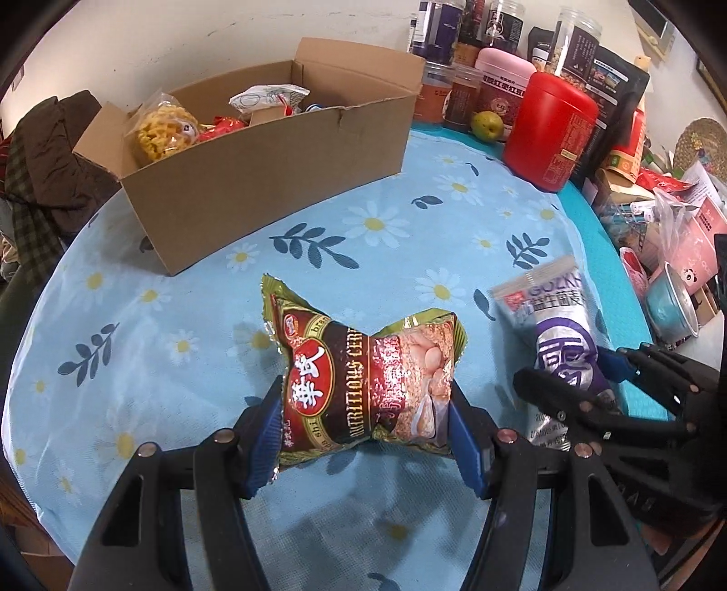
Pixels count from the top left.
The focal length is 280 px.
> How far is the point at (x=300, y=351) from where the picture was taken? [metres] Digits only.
0.096
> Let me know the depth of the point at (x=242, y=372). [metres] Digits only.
0.136
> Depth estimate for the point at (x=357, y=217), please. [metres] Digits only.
0.208
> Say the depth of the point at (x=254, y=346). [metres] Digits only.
0.145
